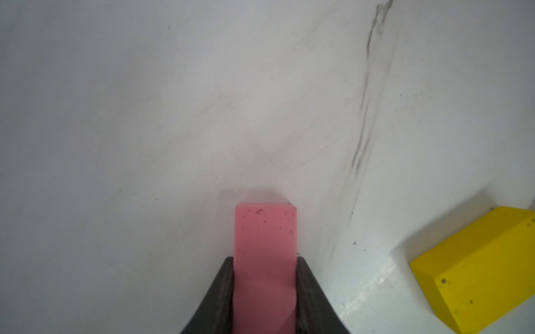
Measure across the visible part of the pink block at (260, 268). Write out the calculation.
Actual size ≈ 2.8 cm
Endpoints: (233, 268), (295, 269)
Size in pixels = sqrt((295 - 233)^2 + (269 - 268)^2) = 62 px
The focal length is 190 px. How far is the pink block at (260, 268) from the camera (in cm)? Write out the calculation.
Depth = focal length * actual size / size in pixels = 190 * 2.8 / 62 = 8.6 cm
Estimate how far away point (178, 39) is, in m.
0.106
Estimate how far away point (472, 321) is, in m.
0.083
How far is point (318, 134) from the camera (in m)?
0.102
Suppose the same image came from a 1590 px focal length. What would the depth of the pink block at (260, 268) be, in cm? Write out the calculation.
Depth = focal length * actual size / size in pixels = 1590 * 2.8 / 62 = 71.8 cm
